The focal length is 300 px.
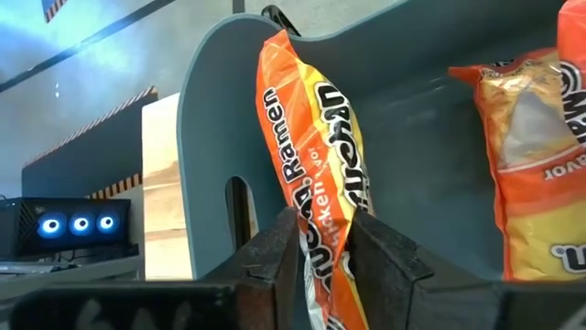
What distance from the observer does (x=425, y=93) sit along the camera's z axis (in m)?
0.196

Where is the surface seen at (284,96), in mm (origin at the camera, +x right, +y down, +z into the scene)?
(-4, -27, 112)

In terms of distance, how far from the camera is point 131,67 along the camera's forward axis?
177.6 cm

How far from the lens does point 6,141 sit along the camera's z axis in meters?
2.434

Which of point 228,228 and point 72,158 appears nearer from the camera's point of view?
point 228,228

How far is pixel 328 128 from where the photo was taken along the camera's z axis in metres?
0.104

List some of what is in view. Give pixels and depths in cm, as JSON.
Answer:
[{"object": "orange packet", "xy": [315, 165], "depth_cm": 10.3}]

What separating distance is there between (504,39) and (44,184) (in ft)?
8.783

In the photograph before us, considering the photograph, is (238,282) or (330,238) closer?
(238,282)

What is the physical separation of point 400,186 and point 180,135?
14.2 centimetres

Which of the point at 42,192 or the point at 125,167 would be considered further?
the point at 42,192

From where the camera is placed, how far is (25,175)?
221.0cm

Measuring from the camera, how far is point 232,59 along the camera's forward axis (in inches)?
5.50

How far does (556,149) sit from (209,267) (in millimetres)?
157

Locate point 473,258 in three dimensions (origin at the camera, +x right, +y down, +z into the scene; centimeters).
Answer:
(10.5, 5.3, 17.3)

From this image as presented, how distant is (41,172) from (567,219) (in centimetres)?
276.8

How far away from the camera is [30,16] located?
8.203 feet

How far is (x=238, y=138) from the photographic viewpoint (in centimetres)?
15.3
